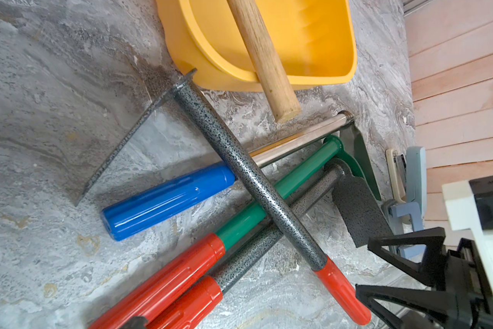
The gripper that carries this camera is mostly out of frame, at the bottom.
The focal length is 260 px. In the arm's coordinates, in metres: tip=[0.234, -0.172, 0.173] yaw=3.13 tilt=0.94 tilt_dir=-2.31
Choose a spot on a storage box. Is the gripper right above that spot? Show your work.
Storage box: at (310, 20)
Going straight down, the gripper lands at: (140, 270)
Error right in the image ≈ 0.189 m
Error up in the image ≈ 0.301 m
Image right, in the arm's axes = (cos(yaw), sin(yaw)) = (cos(3.13), sin(3.13)) = (-1.000, 0.012)
Image up, in the arm's axes = (-sin(yaw), cos(yaw)) = (-0.012, -1.000)
Move = error right * image right + error up * image up = 0.189 * (-1.000, 0.012) + 0.301 * (-0.012, -1.000) = (-0.193, -0.299) m
Goal = tip + move = (0.234, -0.172) + (-0.193, -0.299) = (0.041, -0.471) m
Distance to move = sqrt((-0.193)^2 + (-0.299)^2) = 0.356 m
Lined up (within 0.02 m)? 0.356 >= 0.02, so no
